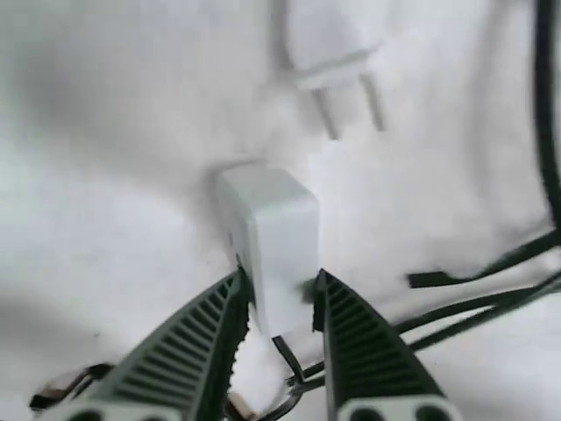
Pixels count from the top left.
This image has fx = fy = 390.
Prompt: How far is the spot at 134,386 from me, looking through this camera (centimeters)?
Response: It's about 8.1cm away.

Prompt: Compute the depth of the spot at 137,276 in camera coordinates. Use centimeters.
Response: Around 16.0cm.

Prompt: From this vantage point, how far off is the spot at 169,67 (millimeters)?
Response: Depth: 111mm.

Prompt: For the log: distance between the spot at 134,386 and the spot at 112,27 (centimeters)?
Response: Straight line: 9.0cm.

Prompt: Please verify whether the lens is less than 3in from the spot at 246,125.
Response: No.

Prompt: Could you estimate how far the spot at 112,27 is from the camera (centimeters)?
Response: 10.7cm or so.

